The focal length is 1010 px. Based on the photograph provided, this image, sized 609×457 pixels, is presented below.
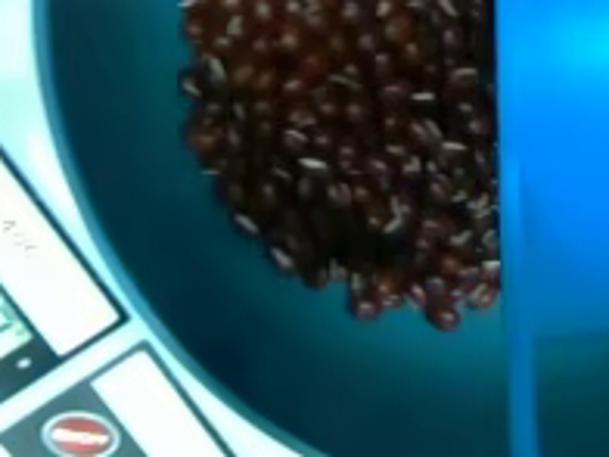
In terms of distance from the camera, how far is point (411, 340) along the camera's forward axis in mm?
229

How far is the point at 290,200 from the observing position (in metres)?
0.219

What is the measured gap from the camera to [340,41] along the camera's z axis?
215 millimetres

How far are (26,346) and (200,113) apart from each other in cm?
6.9

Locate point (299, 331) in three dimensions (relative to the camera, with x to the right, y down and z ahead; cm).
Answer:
(0.0, 2.1, 21.4)

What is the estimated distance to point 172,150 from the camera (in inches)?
8.39

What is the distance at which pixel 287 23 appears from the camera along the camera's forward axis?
21.6 cm

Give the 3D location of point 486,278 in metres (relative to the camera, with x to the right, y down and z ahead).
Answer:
(0.042, 0.011, 0.229)

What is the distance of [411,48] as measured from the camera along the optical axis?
0.708ft

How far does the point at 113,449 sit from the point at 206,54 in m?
0.095

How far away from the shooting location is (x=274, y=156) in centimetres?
21.8

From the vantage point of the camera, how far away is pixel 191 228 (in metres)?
0.210

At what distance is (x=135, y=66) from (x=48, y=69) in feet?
0.142

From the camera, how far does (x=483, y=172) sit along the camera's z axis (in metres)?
0.219

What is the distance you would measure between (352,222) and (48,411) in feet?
0.275

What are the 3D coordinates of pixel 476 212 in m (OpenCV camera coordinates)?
(0.038, -0.004, 0.222)

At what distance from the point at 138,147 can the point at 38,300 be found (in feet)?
0.201
